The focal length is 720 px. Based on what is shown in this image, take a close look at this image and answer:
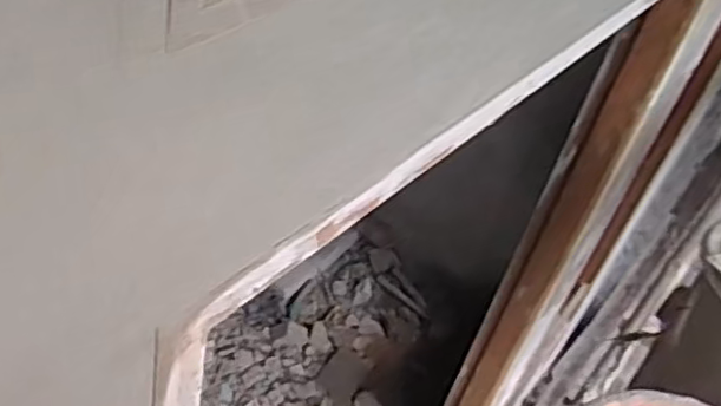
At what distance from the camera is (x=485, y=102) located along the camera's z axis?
0.700 meters

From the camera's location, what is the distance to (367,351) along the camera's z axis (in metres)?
2.924

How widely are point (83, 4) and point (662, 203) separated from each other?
2.459m

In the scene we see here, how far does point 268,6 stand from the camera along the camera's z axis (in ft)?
1.175

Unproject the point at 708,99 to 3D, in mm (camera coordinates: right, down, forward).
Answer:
(958, -307, 2217)

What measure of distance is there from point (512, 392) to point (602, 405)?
195.6cm

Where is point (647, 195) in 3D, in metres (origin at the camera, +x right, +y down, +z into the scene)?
(0.865, -0.041, 2.446)

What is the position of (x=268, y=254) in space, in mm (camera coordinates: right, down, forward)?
(-68, 35, 515)

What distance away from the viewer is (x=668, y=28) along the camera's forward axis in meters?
1.382

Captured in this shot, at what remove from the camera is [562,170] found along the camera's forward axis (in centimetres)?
164.0

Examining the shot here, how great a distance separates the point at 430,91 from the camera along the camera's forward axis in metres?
0.595

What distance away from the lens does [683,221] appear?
1.837 meters

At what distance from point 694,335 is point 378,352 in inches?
82.56

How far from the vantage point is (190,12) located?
310 mm

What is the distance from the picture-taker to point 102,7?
0.268 metres
